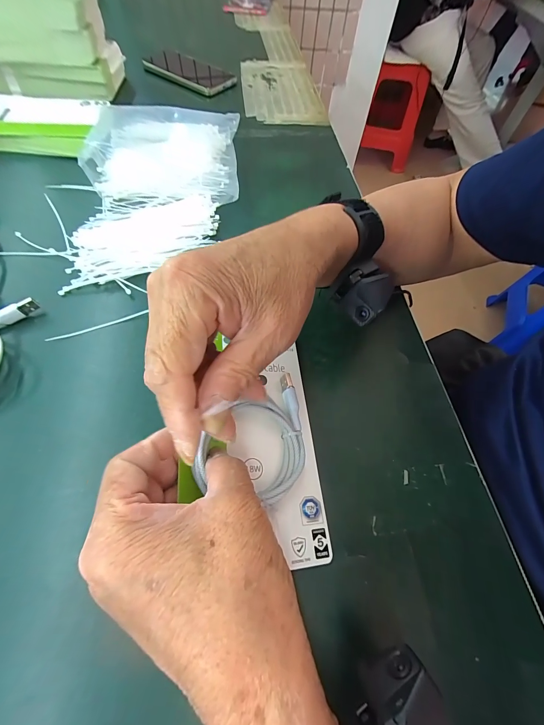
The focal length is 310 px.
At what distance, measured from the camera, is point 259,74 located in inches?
20.94

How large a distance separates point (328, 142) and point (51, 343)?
44.9 centimetres

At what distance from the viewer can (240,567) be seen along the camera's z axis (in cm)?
12.8

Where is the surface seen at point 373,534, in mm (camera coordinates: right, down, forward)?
(71, 120, 214)

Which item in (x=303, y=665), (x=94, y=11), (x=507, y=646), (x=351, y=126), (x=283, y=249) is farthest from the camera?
(x=351, y=126)

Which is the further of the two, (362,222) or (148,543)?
(362,222)

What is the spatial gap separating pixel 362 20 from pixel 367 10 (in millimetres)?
23

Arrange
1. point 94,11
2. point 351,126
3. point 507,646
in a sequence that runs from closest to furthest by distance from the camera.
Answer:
point 507,646 < point 94,11 < point 351,126

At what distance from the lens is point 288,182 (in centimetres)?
40.2

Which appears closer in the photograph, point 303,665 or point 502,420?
point 303,665

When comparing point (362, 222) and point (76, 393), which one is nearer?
point (362, 222)

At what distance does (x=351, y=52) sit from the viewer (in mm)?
995

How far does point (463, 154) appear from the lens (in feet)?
5.009

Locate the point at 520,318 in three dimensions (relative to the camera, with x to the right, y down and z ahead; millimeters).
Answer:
(852, -150, 1050)

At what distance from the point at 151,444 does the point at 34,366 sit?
0.546ft

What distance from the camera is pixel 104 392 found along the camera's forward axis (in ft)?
0.833

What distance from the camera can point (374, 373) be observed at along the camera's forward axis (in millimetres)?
275

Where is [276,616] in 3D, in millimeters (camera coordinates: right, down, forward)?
(2, 102, 123)

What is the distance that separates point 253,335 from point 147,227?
9.78 inches

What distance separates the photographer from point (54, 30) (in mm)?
377

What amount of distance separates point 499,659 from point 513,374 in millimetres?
195

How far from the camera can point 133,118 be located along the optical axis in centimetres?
40.7

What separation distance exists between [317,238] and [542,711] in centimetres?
29.8
